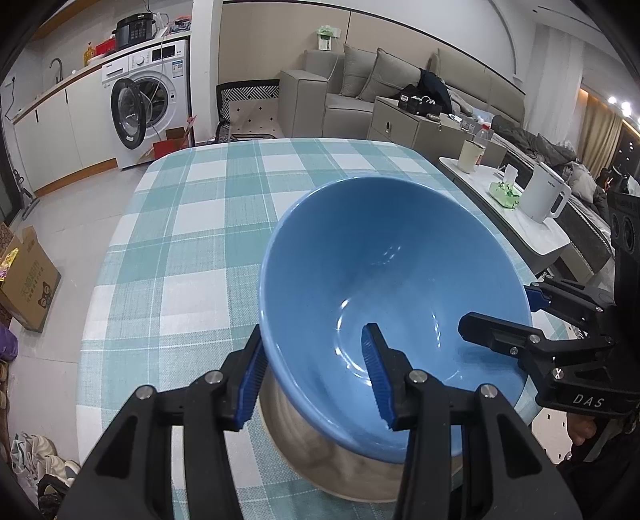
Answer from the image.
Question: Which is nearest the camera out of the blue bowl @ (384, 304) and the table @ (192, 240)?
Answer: The blue bowl

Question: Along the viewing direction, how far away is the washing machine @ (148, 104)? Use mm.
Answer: 903 mm

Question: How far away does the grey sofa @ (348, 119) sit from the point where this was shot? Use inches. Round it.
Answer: 52 in

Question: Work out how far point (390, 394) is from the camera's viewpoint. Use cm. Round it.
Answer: 7 cm

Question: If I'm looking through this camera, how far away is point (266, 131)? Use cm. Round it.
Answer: 176 cm

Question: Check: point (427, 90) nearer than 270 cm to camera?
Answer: Yes

